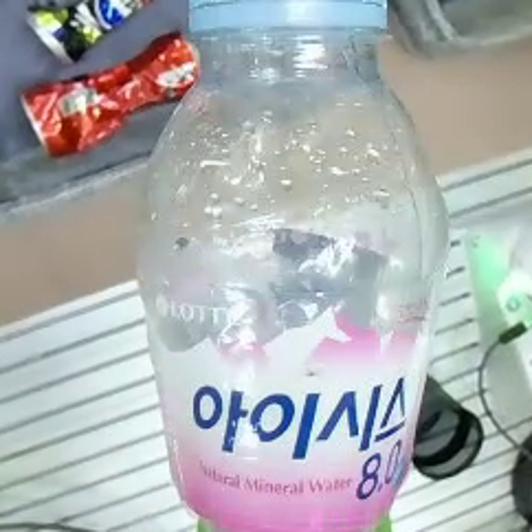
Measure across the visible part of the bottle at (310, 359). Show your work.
Actual span ≈ 3.9 cm
Edges: (151, 341), (424, 373)
Apparent span = √((424 − 151)² + (373 − 341)²) = 275 px
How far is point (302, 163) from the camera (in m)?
0.10
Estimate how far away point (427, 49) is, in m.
0.57
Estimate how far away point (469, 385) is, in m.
0.86
